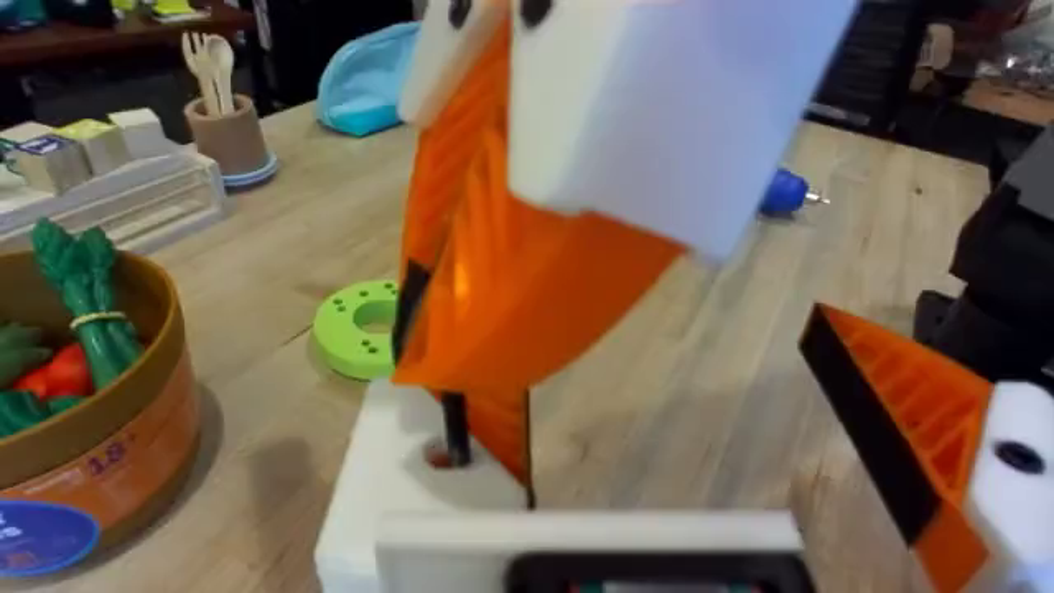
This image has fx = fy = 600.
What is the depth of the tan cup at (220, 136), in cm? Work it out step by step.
Real span: about 5.6 cm
Edge pixels: (197, 143), (260, 124)
Apparent span = sqrt((260 - 197)^2 + (143 - 124)^2) = 66 px
Distance from the camera = focal length * real span / apparent span = 600 * 5.6 / 66 = 50.9 cm
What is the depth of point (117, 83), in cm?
223.3
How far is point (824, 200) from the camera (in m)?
0.65
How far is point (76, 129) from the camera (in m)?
0.45
